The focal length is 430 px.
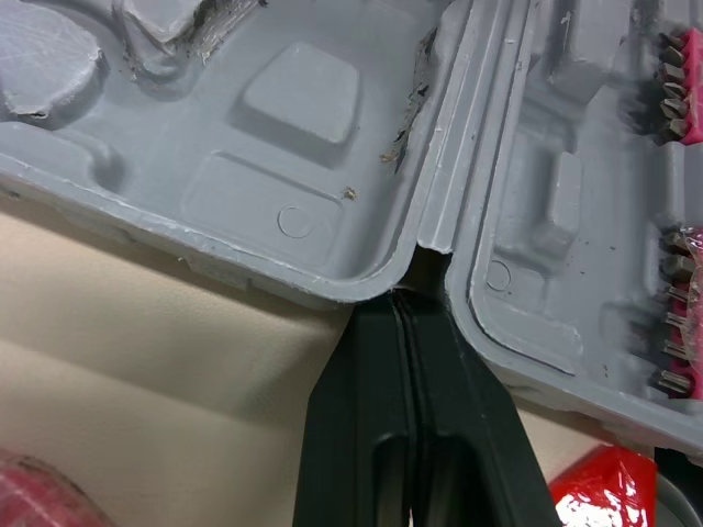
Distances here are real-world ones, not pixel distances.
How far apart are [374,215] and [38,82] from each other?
7.1 cm

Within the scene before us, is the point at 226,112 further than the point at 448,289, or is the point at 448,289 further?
the point at 226,112

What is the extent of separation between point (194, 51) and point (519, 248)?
9.2 centimetres

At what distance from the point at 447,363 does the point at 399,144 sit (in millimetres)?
63

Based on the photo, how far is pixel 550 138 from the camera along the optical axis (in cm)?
12.4

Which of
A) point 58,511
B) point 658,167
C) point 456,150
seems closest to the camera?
point 58,511

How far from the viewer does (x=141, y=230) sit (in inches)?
2.96

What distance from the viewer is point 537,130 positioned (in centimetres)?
12.4

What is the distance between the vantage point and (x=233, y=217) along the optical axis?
9.3 centimetres

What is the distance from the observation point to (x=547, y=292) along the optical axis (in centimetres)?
10.7

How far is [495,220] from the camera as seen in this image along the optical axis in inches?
3.52

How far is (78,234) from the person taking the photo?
90mm

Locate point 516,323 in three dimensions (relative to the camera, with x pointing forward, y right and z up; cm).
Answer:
(8.5, 3.1, -1.1)

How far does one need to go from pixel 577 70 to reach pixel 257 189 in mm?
102

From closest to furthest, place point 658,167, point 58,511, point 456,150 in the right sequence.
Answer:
point 58,511, point 456,150, point 658,167

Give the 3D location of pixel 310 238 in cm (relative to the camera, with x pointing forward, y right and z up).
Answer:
(9.5, -1.0, 0.6)

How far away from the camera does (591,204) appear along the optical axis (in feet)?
0.395

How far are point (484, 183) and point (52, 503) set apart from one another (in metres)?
0.099

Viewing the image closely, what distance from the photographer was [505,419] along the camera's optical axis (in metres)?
0.061

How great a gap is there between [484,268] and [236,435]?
0.062 m

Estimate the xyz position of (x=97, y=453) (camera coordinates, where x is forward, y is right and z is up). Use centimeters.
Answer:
(8.4, -5.1, -3.7)

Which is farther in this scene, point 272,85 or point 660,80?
point 660,80

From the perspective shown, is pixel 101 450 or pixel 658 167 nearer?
pixel 101 450
